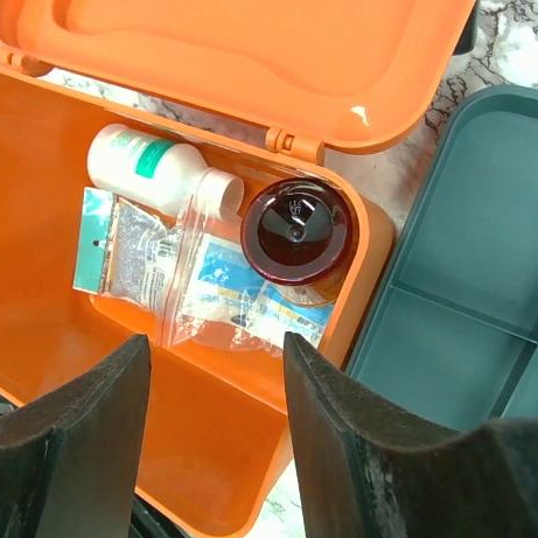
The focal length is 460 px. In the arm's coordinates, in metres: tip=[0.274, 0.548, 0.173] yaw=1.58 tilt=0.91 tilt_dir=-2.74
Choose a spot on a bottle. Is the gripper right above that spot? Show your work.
Bottle: at (156, 172)
Where the gripper would land: (322, 306)
Gap right in the picture: about -0.093 m
Gap up in the picture: about 0.081 m
Picture right, in the arm's axes = (cos(yaw), sin(yaw)) = (cos(1.58), sin(1.58)) = (-0.009, 1.000)
Picture up, in the arm's axes = (-sin(yaw), cos(yaw)) = (-1.000, -0.009)
Move = gap right * picture right + gap up * picture up = -0.093 * (-0.009, 1.000) + 0.081 * (-1.000, -0.009) = (-0.080, -0.094) m
Goal = tip + move = (0.274, 0.548) + (-0.080, -0.094) = (0.194, 0.454) m
Length of the move = sqrt((-0.080)^2 + (-0.094)^2) = 0.123 m
Lined up (within 0.02 m)? 0.123 >= 0.02, so no
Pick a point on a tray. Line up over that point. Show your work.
Tray: at (486, 320)
Where the gripper would land: (322, 306)
Gap right in the picture: about 0.085 m
Gap up in the picture: about -0.006 m
Picture right, in the arm's axes = (cos(yaw), sin(yaw)) = (cos(1.58), sin(1.58)) = (-0.009, 1.000)
Picture up, in the arm's axes = (-sin(yaw), cos(yaw)) = (-1.000, -0.009)
Move = gap right * picture right + gap up * picture up = 0.085 * (-0.009, 1.000) + (-0.006) * (-1.000, -0.009) = (0.005, 0.085) m
Goal = tip + move = (0.274, 0.548) + (0.005, 0.085) = (0.279, 0.633) m
Length of the move = sqrt(0.005^2 + 0.085^2) = 0.085 m
Lined up before moving (within 0.02 m)? 0.085 >= 0.02, so no
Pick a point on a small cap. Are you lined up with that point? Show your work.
Small cap: at (219, 189)
Where the gripper would land: (322, 306)
Gap right in the picture: about -0.056 m
Gap up in the picture: about 0.069 m
Picture right, in the arm's axes = (cos(yaw), sin(yaw)) = (cos(1.58), sin(1.58)) = (-0.009, 1.000)
Picture up, in the arm's axes = (-sin(yaw), cos(yaw)) = (-1.000, -0.009)
Move = gap right * picture right + gap up * picture up = -0.056 * (-0.009, 1.000) + 0.069 * (-1.000, -0.009) = (-0.068, -0.057) m
Goal = tip + move = (0.274, 0.548) + (-0.068, -0.057) = (0.206, 0.491) m
Length of the move = sqrt((-0.068)^2 + (-0.057)^2) = 0.089 m
Lined up (within 0.02 m)? 0.089 >= 0.02, so no
